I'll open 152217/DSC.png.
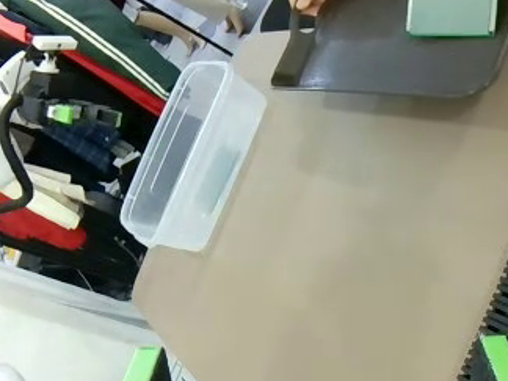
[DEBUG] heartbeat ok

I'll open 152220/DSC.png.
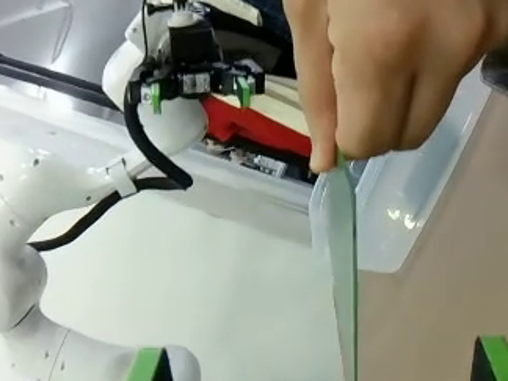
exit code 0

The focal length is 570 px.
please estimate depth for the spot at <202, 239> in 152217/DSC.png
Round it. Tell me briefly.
95 cm.

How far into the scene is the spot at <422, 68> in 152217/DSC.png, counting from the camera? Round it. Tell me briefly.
Around 58 cm.

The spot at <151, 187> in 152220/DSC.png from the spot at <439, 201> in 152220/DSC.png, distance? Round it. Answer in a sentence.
That's roughly 43 cm.

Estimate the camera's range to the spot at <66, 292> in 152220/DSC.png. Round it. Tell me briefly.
Depth: 203 cm.

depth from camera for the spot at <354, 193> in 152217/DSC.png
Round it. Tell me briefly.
Looks like 70 cm.

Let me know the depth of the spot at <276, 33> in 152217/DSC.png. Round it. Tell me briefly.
Around 105 cm.

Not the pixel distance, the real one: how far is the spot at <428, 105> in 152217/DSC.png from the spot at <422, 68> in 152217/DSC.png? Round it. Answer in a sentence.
I'd say 7 cm.

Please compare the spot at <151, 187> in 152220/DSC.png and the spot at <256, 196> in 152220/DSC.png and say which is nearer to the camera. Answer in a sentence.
The spot at <151, 187> in 152220/DSC.png is nearer.

